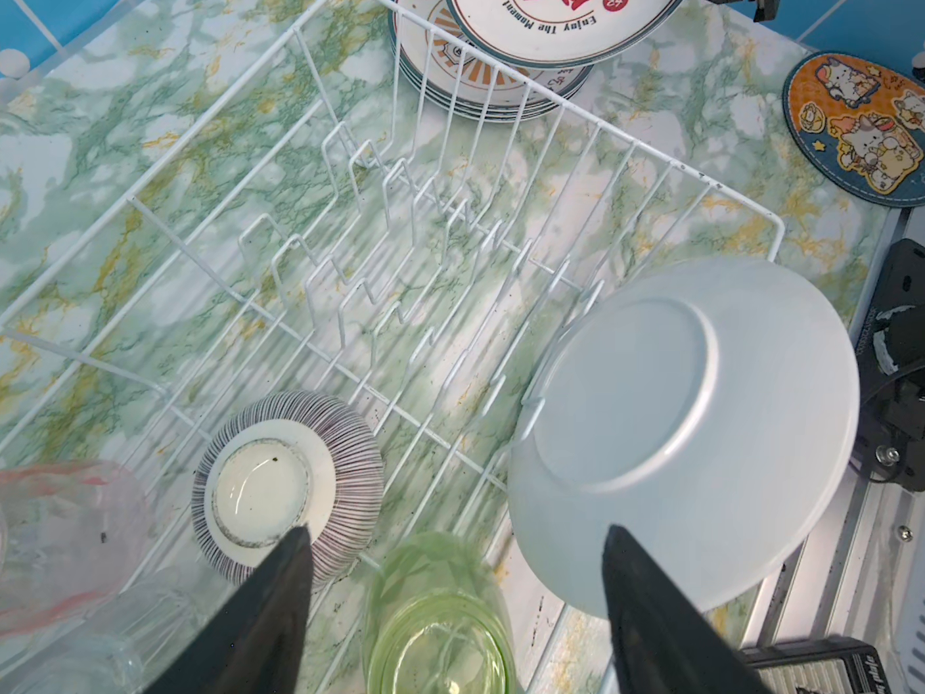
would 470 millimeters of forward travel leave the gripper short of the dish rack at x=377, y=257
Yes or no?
no
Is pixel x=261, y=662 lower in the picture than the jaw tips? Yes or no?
yes
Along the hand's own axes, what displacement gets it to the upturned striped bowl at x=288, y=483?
left 85 millimeters; down 98 millimeters; forward 105 millimeters
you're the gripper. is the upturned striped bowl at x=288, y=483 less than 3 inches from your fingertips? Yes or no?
no
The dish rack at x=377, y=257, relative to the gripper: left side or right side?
left
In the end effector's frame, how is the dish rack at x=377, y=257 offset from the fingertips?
left 61 millimeters; down 50 millimeters; forward 281 millimeters
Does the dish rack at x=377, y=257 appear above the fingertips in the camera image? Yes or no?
yes
